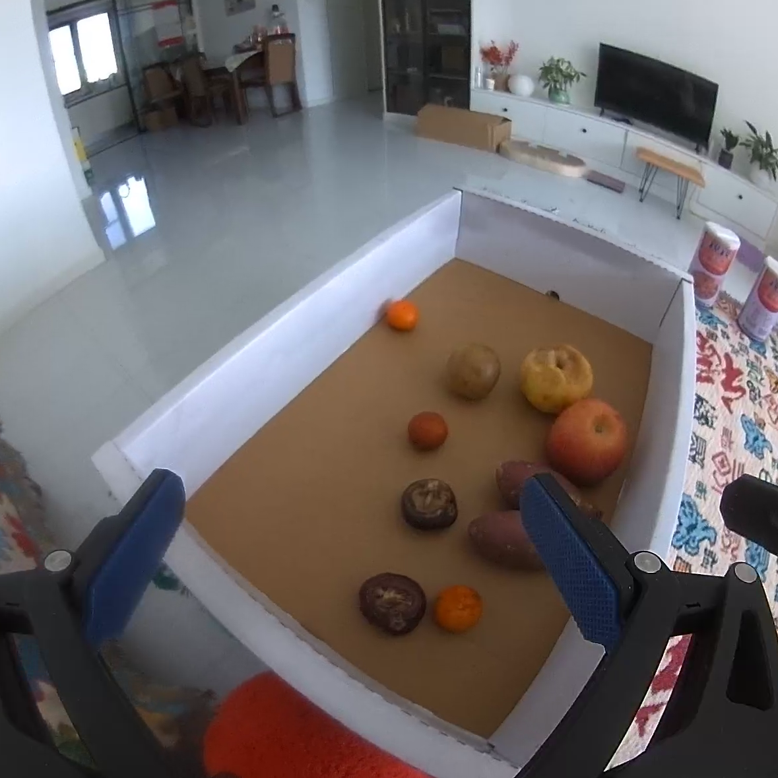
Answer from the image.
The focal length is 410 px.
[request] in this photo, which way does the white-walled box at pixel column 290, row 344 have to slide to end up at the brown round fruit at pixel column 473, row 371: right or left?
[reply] right
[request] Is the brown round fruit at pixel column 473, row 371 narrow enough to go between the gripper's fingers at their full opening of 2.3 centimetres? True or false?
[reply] false
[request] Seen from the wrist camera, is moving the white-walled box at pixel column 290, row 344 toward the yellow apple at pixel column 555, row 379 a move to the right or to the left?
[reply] right
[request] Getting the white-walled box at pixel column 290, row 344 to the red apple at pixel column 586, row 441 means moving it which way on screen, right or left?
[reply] right
